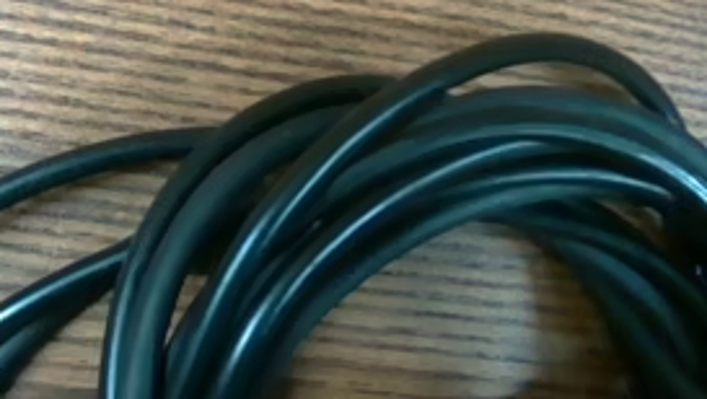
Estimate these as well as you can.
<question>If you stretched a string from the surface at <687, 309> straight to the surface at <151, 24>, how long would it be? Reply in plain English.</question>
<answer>Close to 75mm.</answer>
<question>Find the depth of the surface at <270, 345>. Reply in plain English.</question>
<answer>It's 86mm away.</answer>
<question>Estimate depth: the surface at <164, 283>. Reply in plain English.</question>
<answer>It's roughly 82mm from the lens.</answer>
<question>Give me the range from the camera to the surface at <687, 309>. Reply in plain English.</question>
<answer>Estimated at 105mm.</answer>
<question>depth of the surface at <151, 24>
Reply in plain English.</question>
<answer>It's 101mm away.</answer>
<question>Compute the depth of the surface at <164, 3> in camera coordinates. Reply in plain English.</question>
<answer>That's 102mm.</answer>
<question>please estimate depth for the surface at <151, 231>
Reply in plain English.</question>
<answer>It's 84mm away.</answer>
